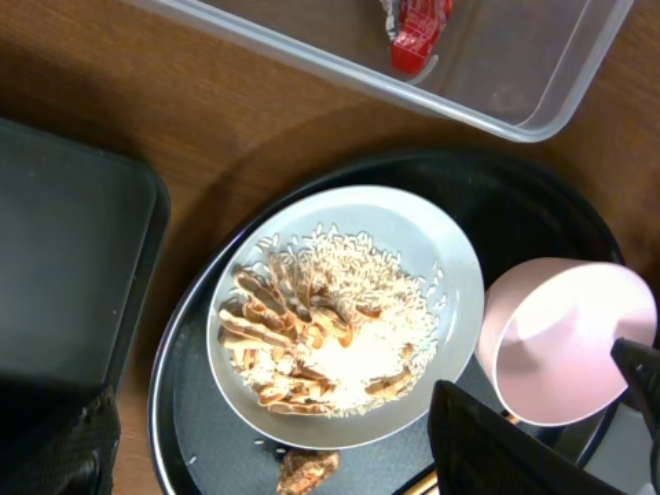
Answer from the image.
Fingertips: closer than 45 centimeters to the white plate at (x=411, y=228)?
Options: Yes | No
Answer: Yes
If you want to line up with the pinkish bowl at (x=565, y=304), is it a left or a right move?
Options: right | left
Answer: right
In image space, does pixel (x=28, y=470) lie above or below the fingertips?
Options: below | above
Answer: below
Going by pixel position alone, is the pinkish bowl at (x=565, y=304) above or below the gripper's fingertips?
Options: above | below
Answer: above
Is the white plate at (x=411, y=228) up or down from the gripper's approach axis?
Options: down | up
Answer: down
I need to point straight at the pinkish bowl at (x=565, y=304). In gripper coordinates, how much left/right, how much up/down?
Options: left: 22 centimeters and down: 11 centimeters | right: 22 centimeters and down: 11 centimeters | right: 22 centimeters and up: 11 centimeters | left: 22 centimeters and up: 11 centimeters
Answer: right: 22 centimeters and down: 11 centimeters
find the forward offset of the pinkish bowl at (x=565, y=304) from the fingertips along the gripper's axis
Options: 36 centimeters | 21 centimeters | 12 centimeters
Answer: 21 centimeters
